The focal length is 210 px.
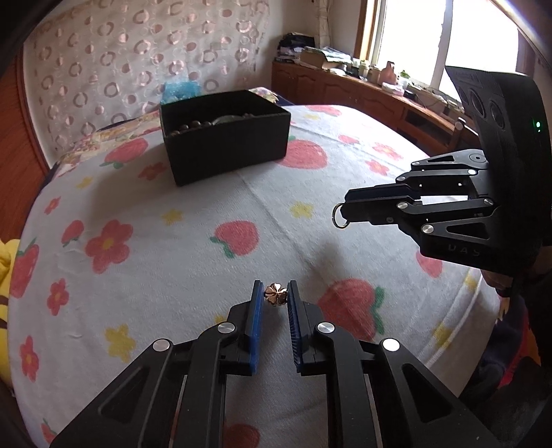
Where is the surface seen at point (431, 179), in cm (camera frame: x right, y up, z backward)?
(11.9, 4.2, -12.7)

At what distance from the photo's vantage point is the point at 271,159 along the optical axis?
0.228 metres

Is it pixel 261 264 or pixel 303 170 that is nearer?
pixel 261 264

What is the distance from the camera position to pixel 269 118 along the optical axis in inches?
7.32

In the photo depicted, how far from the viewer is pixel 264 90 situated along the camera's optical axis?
120.7 centimetres

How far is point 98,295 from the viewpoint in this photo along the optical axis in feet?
0.376

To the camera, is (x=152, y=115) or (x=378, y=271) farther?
(x=152, y=115)

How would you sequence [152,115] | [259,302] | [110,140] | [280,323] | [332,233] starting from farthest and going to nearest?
[152,115], [110,140], [332,233], [280,323], [259,302]

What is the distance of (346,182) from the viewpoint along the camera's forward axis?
8.56 inches

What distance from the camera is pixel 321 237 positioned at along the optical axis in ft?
0.546

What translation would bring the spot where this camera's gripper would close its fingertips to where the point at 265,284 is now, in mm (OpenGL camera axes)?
(-7, 1, -8)

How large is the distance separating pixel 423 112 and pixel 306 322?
135.3 centimetres

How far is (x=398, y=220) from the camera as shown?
0.393 feet

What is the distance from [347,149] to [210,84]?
78.99 inches

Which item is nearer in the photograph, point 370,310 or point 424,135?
point 370,310

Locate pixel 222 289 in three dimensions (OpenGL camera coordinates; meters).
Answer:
(-0.035, -0.036, -0.133)

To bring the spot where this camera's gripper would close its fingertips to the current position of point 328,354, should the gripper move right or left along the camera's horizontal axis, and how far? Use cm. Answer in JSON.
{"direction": "right", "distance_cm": 2.0}

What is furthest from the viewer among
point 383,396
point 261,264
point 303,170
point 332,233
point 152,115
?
point 152,115

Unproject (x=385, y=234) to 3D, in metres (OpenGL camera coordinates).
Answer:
(0.100, 0.000, -0.176)

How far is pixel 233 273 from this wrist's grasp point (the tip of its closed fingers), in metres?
0.032

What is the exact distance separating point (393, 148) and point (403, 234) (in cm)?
20.8

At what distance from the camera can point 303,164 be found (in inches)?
9.15

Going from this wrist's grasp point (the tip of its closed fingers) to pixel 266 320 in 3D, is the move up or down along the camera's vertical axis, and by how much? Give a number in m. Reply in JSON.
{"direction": "down", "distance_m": 0.018}

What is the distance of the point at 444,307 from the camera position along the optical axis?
5.12 inches

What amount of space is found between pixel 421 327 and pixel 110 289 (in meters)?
0.236
